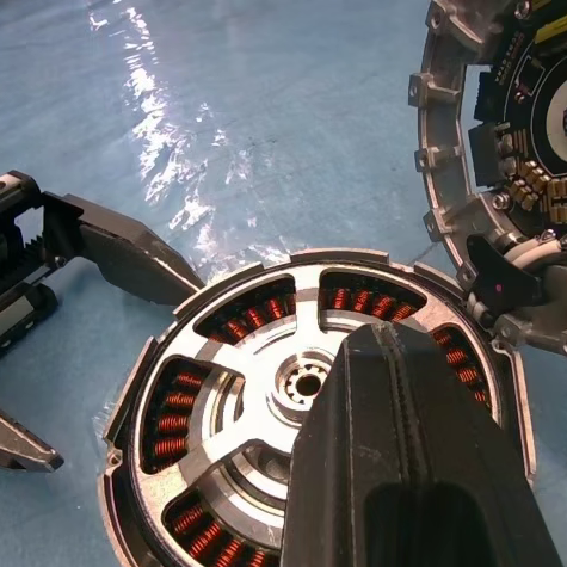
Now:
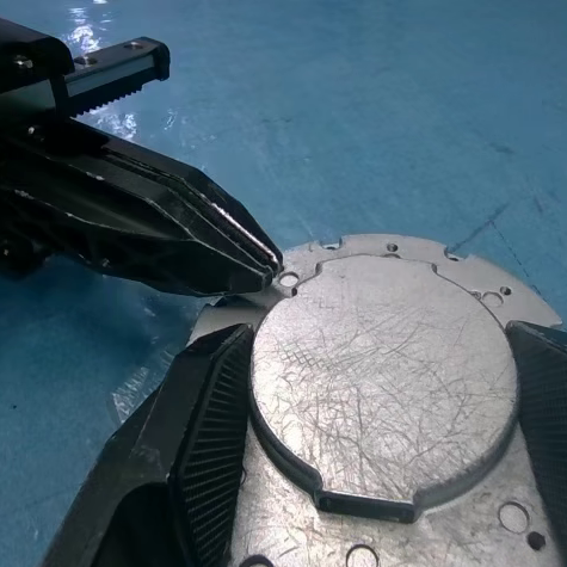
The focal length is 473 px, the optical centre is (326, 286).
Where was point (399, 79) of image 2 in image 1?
[385, 86]
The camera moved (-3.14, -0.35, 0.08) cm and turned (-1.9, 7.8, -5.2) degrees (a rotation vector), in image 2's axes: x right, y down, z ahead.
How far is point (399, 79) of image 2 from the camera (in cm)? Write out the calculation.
Match in image 1: (385, 86)
Lens distortion: small
With the camera's turn undone = (385, 86) rotated by (1.9, -7.8, 5.2) degrees = (339, 73)
Shift in x = 339 - 399 = -60 px
Pixels from centre = 339 - 326 = 13 px
Depth = (focal length × move right - pixels from centre × move ahead) / shift = (473 × (-3.14) - 13 × 0.08) / (-60) = (-1485.22 - 1.04) / (-60) = -1486.26 / (-60) = 24.8 cm
